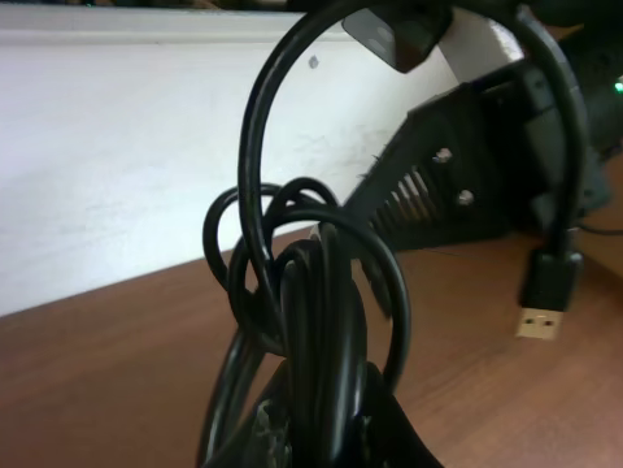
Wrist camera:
**Question:** the camera and the spot at (205, 92) more than 11 inches apart?
**Answer:** Yes.

**Question:** closer one? the spot at (512, 148) / the spot at (212, 129)
**Answer:** Should be the spot at (512, 148).

**Question:** What's the distance to the spot at (517, 446) from the camera position? Round it.
**Answer:** Roughly 21 inches.

